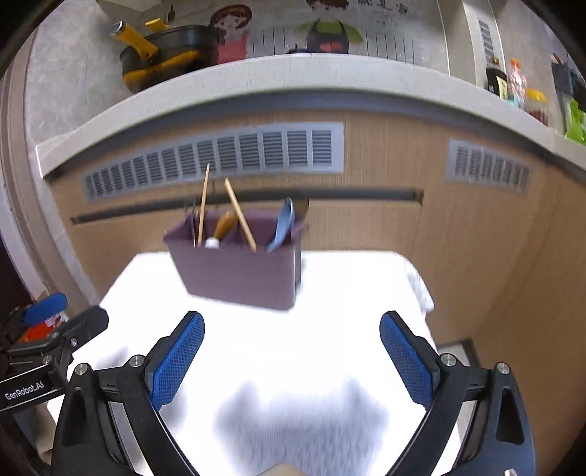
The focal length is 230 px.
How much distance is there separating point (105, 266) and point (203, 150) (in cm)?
49.1

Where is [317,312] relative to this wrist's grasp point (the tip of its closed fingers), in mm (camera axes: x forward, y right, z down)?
(170, 35, 52)

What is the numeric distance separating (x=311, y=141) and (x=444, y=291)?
47.5 cm

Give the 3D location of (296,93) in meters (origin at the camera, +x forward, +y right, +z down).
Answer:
(0.277, 0.007, -0.229)

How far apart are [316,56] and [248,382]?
0.42 m

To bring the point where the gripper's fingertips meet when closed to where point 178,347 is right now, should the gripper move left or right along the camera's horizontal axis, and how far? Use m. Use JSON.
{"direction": "left", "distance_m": 0.049}

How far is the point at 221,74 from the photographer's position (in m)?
0.24

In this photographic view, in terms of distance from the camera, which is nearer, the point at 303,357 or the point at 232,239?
the point at 303,357

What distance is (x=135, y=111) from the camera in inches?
10.32

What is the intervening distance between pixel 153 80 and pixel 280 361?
0.69 metres

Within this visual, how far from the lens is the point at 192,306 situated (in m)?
0.32

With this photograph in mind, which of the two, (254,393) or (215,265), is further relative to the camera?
(215,265)

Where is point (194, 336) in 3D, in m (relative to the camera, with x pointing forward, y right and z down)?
(0.097, -0.048, 0.043)

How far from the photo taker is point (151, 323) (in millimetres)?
282

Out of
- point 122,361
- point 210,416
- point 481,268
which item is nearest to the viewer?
point 210,416

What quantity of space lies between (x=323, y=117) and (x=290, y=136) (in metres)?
0.06

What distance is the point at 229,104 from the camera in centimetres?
28.8

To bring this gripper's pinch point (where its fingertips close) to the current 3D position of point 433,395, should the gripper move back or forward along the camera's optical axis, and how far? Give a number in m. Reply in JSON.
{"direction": "back", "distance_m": 0.074}

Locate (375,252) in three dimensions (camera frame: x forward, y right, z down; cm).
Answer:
(40.8, 15.9, 0.8)

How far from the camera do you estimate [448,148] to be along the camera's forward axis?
0.29 metres

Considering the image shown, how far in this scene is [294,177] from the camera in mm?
352

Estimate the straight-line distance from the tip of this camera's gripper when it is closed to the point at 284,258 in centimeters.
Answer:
12.6

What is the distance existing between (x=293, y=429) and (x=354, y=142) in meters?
0.38

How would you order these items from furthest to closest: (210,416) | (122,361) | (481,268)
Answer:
(481,268) > (122,361) > (210,416)

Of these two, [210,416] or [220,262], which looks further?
[220,262]

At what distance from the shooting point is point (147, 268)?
398mm

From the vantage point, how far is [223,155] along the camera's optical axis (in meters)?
0.34
